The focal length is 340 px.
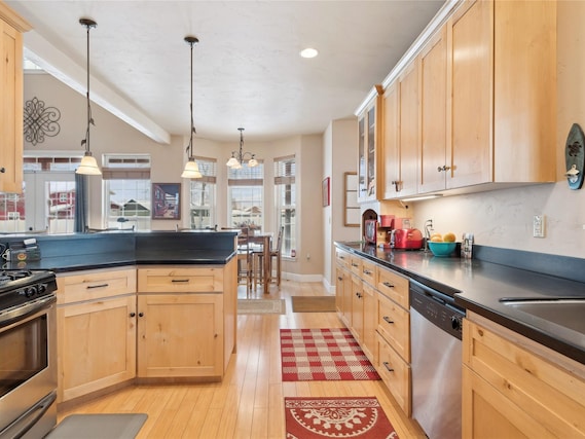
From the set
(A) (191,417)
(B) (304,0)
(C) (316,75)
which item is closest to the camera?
(A) (191,417)

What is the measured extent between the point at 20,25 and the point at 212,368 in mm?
2606

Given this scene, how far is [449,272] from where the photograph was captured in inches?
71.6

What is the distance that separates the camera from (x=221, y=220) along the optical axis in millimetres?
6989

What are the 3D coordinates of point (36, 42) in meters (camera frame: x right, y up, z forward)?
(-2.19, 1.51, 2.78)

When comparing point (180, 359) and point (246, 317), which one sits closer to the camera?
point (180, 359)

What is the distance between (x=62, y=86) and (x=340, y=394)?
709 centimetres

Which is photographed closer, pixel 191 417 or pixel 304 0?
pixel 191 417

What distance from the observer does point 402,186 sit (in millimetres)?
2878

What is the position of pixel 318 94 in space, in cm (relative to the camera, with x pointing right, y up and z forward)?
(32, 159, 426)

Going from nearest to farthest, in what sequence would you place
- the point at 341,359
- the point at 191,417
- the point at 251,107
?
the point at 191,417, the point at 341,359, the point at 251,107

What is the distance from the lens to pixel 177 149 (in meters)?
6.34

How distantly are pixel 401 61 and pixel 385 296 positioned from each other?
1920 mm

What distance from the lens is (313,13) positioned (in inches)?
101

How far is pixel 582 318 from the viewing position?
1.08 metres

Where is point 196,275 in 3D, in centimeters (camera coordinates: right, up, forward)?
(-68, -39, 235)

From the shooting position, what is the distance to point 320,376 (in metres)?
2.57

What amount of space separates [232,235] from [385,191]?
60.4 inches

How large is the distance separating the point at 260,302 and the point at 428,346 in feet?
10.6

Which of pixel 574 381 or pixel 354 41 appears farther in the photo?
pixel 354 41

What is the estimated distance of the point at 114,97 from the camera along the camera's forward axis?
4.10 metres

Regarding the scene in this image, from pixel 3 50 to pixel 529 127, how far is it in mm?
2985

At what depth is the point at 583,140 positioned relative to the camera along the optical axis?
155 cm
